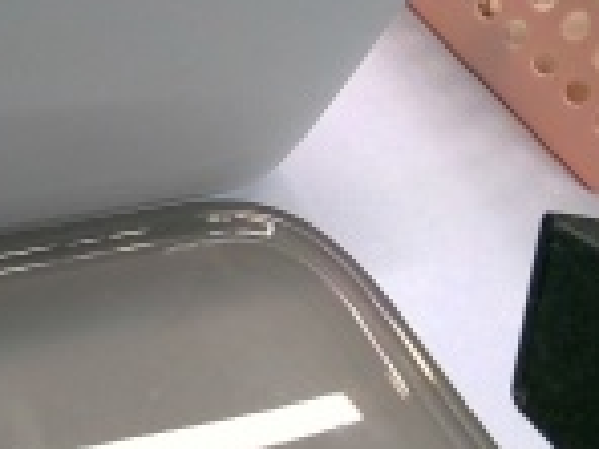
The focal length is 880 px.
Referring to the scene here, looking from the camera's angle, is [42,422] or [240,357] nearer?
[42,422]

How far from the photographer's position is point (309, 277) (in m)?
0.224

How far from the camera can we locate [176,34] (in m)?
0.162

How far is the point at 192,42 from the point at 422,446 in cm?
10.3

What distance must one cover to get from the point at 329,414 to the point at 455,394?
0.036 metres

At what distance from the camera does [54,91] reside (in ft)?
0.505

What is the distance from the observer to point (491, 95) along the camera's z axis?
0.347 meters

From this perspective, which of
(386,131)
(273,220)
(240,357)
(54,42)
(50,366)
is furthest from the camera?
(386,131)

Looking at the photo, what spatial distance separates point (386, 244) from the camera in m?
0.252

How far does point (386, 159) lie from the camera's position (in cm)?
28.3

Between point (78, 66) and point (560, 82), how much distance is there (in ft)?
0.703

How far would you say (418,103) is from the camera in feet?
1.041

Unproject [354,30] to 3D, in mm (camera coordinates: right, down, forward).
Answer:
(11, -42, 199)

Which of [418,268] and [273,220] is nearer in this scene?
[273,220]

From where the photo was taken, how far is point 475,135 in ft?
1.050

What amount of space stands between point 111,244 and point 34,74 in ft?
0.188

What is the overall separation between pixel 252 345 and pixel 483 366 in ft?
0.222

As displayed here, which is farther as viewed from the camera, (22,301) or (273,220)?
(273,220)

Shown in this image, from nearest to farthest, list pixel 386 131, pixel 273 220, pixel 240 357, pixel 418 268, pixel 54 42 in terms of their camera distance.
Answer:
pixel 54 42 → pixel 240 357 → pixel 273 220 → pixel 418 268 → pixel 386 131

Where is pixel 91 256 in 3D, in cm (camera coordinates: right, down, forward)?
(-4.6, 0.7, 19.0)

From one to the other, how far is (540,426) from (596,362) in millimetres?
13

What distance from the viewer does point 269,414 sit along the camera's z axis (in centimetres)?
18.8

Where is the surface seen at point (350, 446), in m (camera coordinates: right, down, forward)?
(0.010, 0.048, 0.194)
